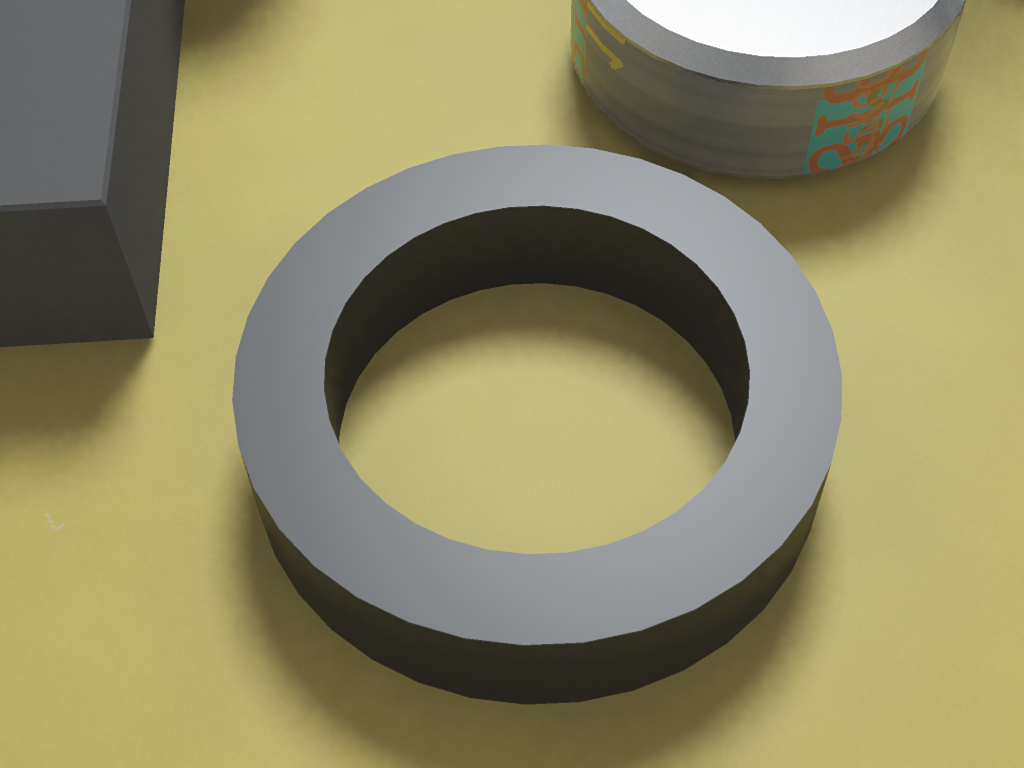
Is it more than 9 inches from the camera to the point at 164,58?

yes

For this image, determine the depth of the point at 219,401. Round it. Write numbers in words.

eleven inches

The point at 656,575 nearer to the lens than the point at 726,231?

yes

What's the distance to the point at 388,227 from the camera position? Round it. Write numbers in words.

eleven inches

How far back from the lens is the point at 829,610? Round it. Write numbers in words.

ten inches

distance from camera to the point at 791,348? Round it. Write numbers in words.

ten inches

Please estimate how far the point at 656,575 lies from the point at 164,58. Round it. Write numbers in words.

seven inches

Compute the norm of the vector from the point at 791,348 to the point at 219,401. Round it. Write numbers in words.

four inches

